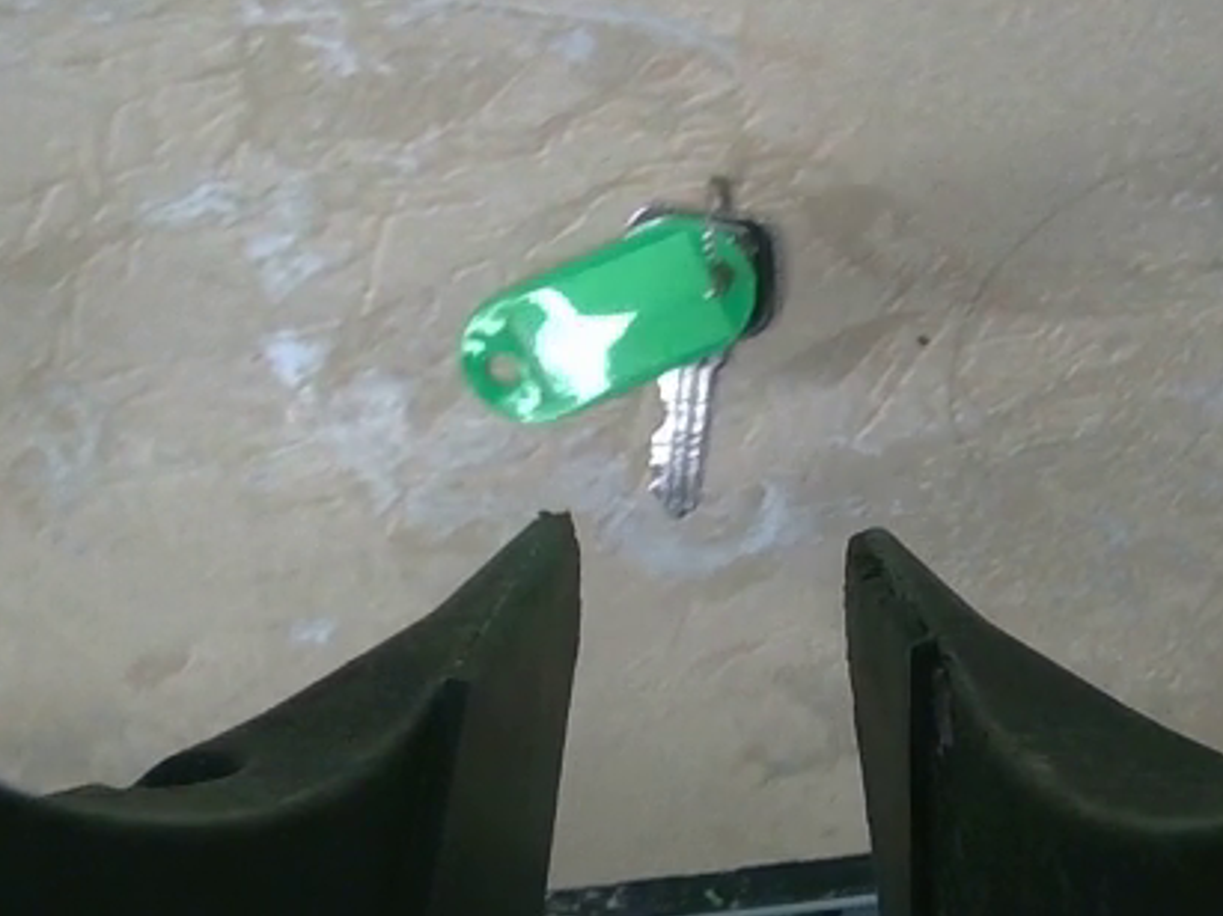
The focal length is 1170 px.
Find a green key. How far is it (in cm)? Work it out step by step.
Location: (650, 304)
Endpoints: (473, 392), (747, 255)
Size in pixels = sqrt((747 - 473)**2 + (392 - 255)**2) = 306 px
Real size ~ 5.0 cm
Distance from the camera = focal length * real size / size in pixels = 1170 * 5.0 / 306 = 19.1 cm
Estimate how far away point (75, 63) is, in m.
0.167
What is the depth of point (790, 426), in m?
0.192
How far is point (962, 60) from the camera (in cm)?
16.6
